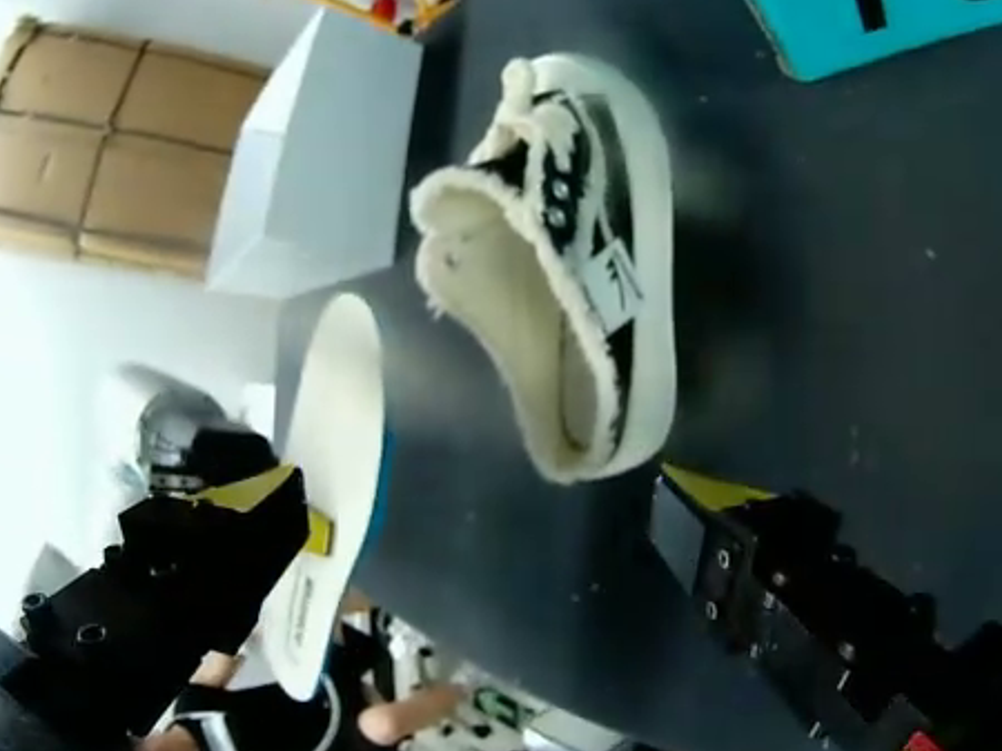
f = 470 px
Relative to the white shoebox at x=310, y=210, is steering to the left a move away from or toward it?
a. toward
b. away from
a

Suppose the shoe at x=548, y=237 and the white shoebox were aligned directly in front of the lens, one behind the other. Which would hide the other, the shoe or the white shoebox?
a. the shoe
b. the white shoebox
a

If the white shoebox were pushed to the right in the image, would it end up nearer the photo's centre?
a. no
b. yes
b

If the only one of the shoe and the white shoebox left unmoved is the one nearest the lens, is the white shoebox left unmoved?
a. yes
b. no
b

